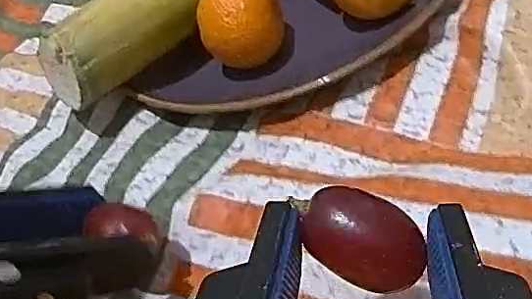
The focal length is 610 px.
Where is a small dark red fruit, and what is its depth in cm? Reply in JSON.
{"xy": [366, 239], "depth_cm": 11.9}
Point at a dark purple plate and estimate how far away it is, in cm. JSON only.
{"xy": [328, 44], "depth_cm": 24.8}
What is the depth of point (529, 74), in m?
0.22
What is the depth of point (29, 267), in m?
0.13
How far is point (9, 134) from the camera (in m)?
0.25
